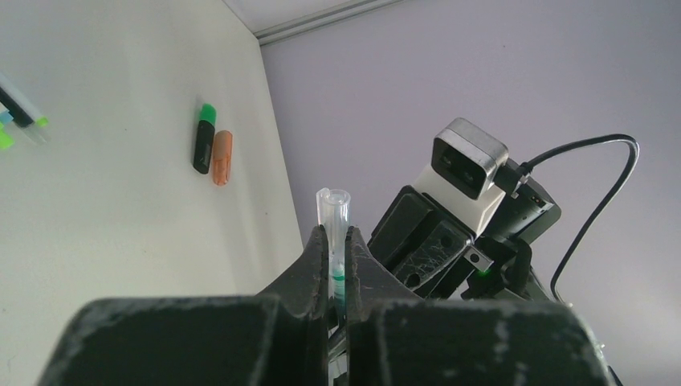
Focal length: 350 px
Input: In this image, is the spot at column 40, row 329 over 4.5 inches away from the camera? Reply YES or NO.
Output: YES
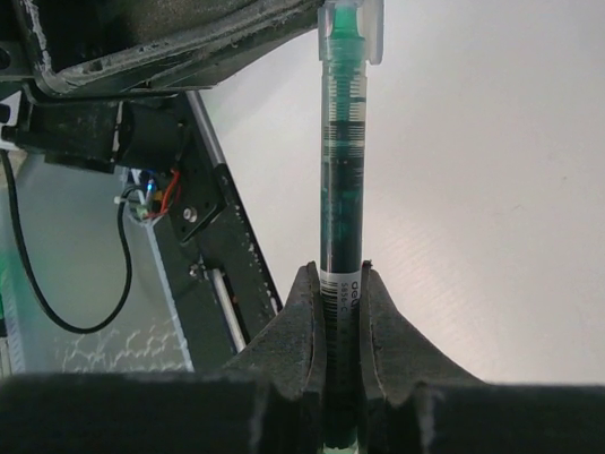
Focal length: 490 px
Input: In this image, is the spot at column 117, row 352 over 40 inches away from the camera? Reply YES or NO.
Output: NO
